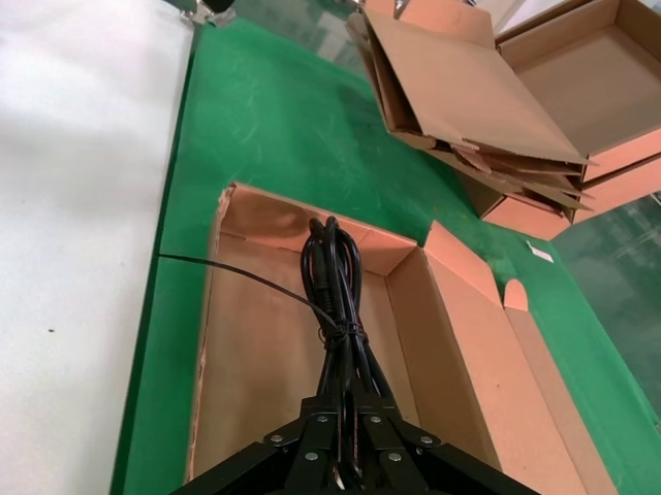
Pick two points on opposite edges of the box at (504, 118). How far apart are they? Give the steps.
Real size ≈ 30.9 cm
Opposite edges: (504, 33), (504, 226)
Size in the image = 226 - 33 = 193 px
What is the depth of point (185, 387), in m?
0.252
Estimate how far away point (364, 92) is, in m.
0.691
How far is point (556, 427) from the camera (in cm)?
39.4
